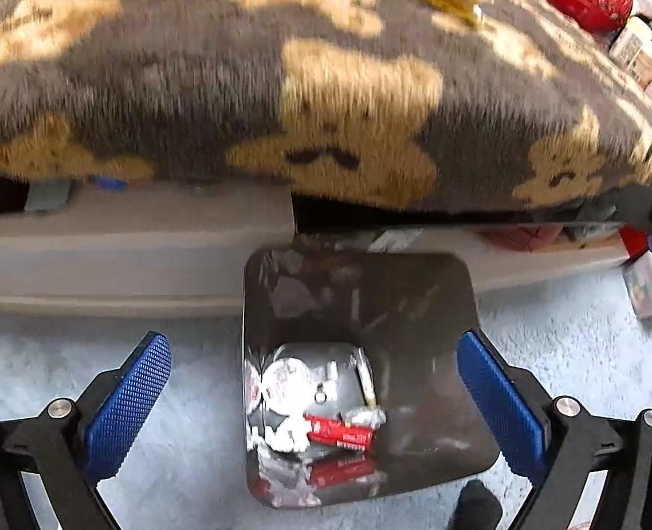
### Which is closest to the camera between the point near 29,358 and the trash bin near 464,277?
the trash bin

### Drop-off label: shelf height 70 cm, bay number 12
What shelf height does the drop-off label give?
The label gives a shelf height of 70 cm.

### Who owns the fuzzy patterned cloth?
The photo doesn't show who owns it, so I can't tell.

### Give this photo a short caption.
Gripper above a dark trash bin

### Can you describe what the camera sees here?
A dark bin holding a few bits of rubbish, including a red wrapper and white scraps, stands on a grey-blue floor. Behind it is a pale base topped with a fuzzy brown and tan cloth with a bear-like pattern. Two gripper fingers with blue pads reach in from the left and right.

